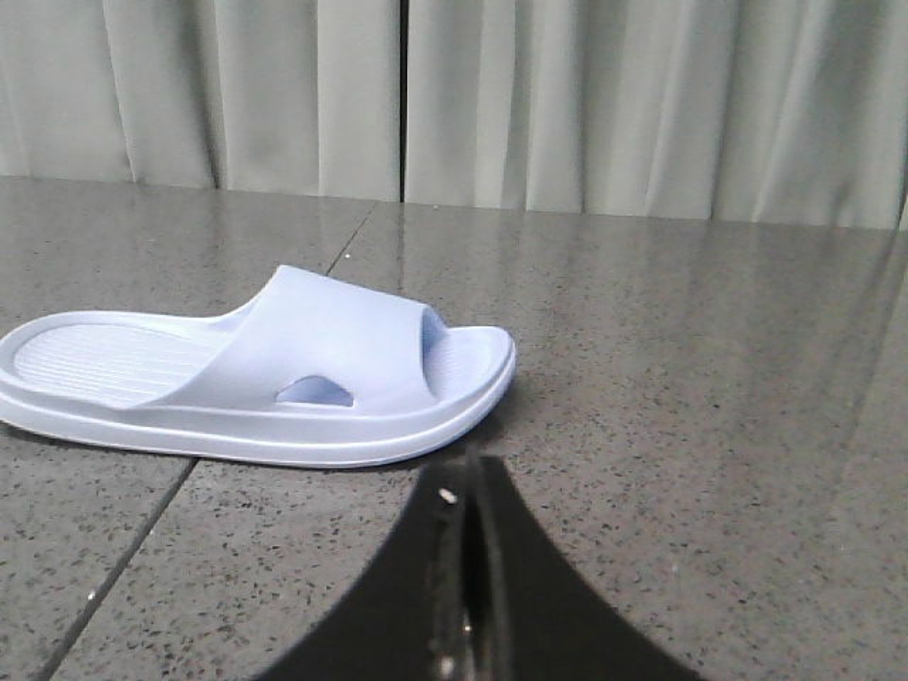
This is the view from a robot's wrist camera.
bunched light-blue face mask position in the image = Bunched light-blue face mask not visible.
